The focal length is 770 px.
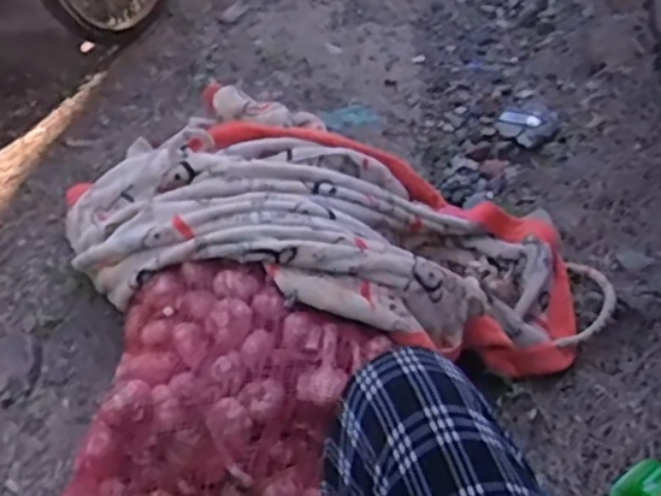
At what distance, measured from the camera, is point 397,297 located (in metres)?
1.005

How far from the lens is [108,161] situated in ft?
4.876

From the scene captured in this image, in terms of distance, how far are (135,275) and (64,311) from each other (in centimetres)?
25.1

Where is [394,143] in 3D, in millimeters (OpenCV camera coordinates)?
(127, -207, 1529)

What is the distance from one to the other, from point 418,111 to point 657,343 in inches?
27.82

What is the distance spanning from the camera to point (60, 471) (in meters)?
1.042

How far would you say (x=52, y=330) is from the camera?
1187mm

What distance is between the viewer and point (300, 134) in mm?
1138

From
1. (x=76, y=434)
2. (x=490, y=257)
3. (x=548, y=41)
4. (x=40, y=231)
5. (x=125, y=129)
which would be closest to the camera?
(x=76, y=434)

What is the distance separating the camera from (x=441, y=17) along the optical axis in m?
1.823

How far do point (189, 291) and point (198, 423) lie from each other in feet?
0.562

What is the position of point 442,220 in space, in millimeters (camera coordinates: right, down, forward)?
(171, -41, 1171)

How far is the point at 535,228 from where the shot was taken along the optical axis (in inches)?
48.76

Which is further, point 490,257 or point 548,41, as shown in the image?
point 548,41

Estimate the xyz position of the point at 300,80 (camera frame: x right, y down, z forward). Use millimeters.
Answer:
(-62, -350, 1611)

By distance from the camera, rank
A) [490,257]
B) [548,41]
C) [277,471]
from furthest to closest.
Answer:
1. [548,41]
2. [490,257]
3. [277,471]

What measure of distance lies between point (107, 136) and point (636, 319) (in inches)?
40.74

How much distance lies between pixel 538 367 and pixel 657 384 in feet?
0.551

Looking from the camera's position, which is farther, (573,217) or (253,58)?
(253,58)

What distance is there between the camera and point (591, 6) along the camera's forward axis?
180.0 cm

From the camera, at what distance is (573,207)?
4.374 feet

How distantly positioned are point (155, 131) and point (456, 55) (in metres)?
0.699

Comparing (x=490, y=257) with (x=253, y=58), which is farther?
(x=253, y=58)
